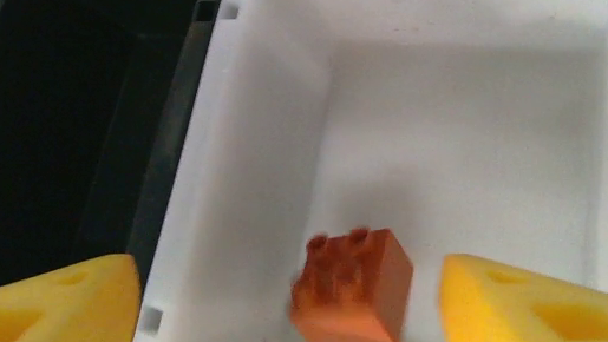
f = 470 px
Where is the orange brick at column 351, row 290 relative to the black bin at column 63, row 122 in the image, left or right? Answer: Right
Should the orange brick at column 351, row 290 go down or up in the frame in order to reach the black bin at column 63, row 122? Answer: Up
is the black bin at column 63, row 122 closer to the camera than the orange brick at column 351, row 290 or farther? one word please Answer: Farther
